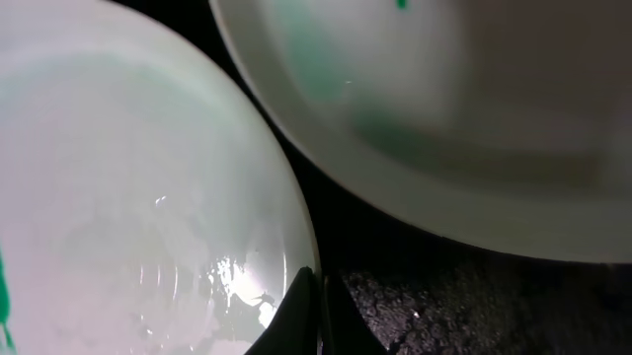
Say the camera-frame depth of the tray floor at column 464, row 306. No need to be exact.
I'd estimate 10 cm.
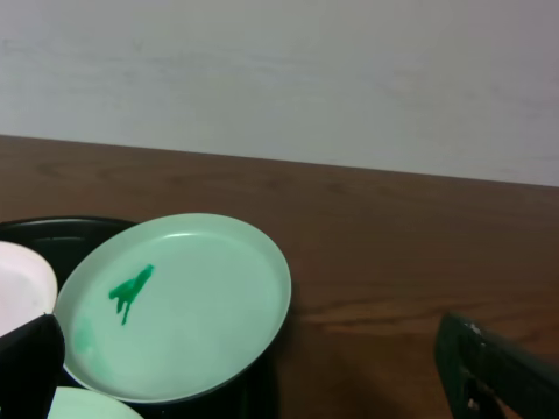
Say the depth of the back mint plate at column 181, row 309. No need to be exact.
I'd estimate 30 cm.
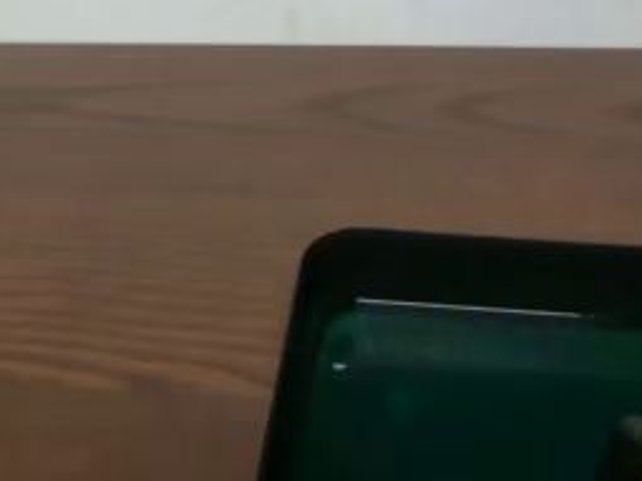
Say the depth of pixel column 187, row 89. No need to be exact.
I'd estimate 55 cm.
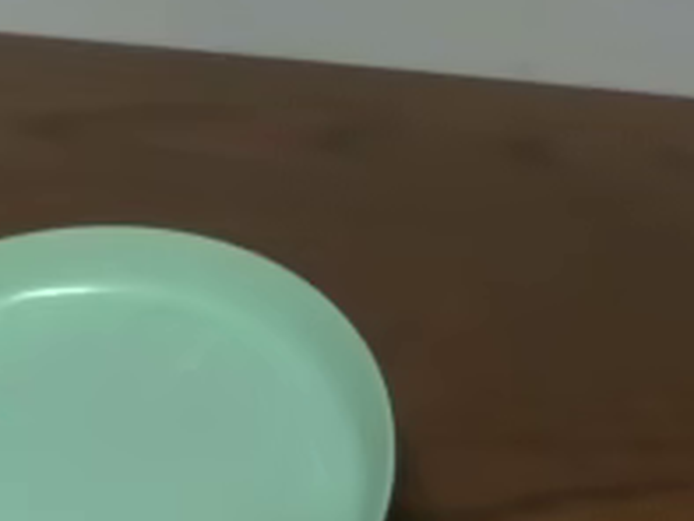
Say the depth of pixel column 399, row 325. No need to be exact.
I'd estimate 42 cm.
